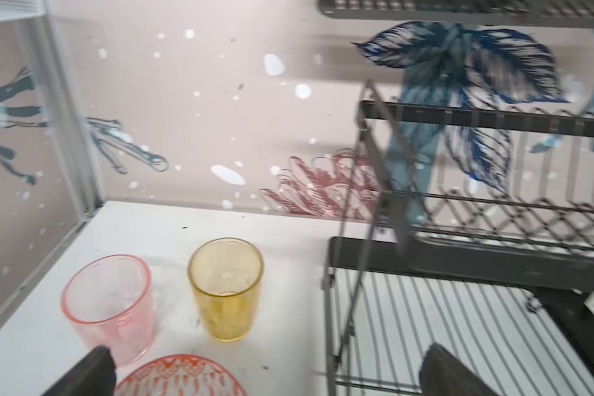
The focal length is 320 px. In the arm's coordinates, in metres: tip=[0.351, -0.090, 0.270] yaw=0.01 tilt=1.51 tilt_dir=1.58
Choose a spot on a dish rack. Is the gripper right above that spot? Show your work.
Dish rack: at (526, 265)
Where the gripper would land: below the image
Gap right in the image ≈ 0.127 m
Gap up in the image ≈ 0.053 m
Image right, in the arm's axes = (cos(yaw), sin(yaw)) = (cos(0.01), sin(0.01)) = (1.000, 0.010)
Image up, in the arm's axes = (-sin(yaw), cos(yaw)) = (-0.010, 1.000)
Move = gap right × image right + gap up × image up = 0.127 × (1.000, 0.010) + 0.053 × (-0.010, 1.000) = (0.126, 0.054) m
Goal = tip + move = (0.351, -0.090) + (0.126, 0.054) = (0.477, -0.036) m
Distance to move = √(0.126² + 0.054²) = 0.137 m
Lined up (within 0.02 m)? 0.137 ≥ 0.02, so no
